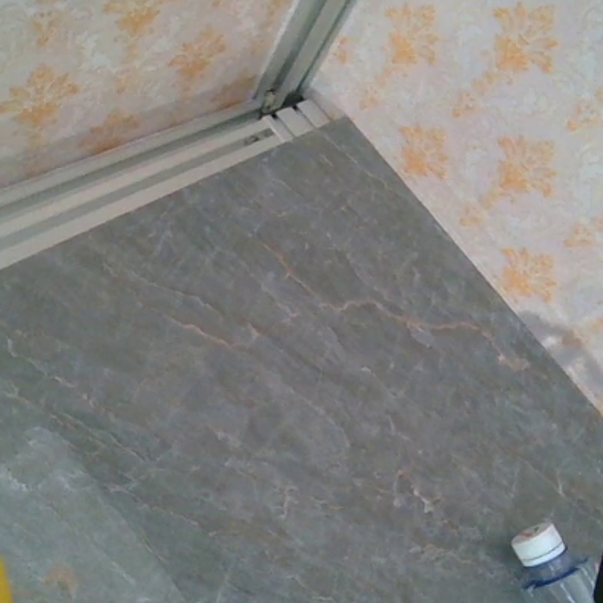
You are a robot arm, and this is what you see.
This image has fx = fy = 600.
Which side of the frame should the arm head for if it wants to touch the white-capped plastic bottle seen at <561, 579>: right or left?
A) left
B) right
Answer: B)
Would a sideways shift to the camera's right take the gripper toward or away from the white cap seen at <539, 544>?
A) away from
B) toward
Answer: B)
The white cap seen at <539, 544> sits toward which compass direction, east or west, if this photo was taken with the camera level and looking south?
A) east
B) west
Answer: B)
